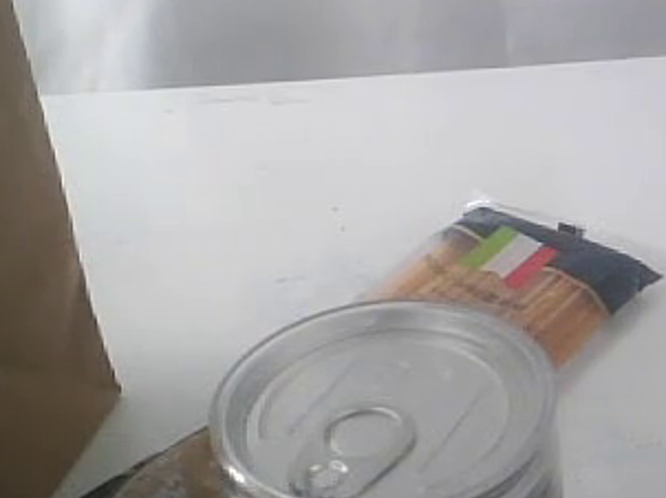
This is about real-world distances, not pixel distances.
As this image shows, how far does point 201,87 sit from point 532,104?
238mm

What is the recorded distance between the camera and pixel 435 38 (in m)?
0.805

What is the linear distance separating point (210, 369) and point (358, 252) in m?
0.109

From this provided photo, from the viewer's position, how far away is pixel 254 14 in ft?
2.672

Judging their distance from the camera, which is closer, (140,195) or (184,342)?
(184,342)

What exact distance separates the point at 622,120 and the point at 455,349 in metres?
0.425

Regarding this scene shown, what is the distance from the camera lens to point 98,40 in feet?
2.804

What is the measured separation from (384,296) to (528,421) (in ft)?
0.788

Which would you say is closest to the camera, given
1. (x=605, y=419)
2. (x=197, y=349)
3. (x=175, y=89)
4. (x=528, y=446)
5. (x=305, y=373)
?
(x=528, y=446)

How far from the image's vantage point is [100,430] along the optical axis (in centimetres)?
44.4

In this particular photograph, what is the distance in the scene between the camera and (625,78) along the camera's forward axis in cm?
69.1

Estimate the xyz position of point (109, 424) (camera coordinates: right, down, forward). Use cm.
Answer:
(-9.1, 7.2, 44.7)

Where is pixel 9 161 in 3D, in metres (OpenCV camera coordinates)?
(-0.111, -0.030, 0.388)

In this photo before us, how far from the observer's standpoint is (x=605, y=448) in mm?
393

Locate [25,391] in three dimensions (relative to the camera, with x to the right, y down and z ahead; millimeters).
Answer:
(-119, 55, 426)

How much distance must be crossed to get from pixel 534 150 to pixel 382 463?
1.385ft

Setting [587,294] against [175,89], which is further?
[175,89]

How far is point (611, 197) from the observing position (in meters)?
0.557

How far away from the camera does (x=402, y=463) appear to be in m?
0.220

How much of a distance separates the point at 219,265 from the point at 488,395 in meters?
0.329

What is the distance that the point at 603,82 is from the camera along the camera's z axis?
0.688m

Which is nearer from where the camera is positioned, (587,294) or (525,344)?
(525,344)

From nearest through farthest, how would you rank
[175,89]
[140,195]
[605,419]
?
[605,419]
[140,195]
[175,89]
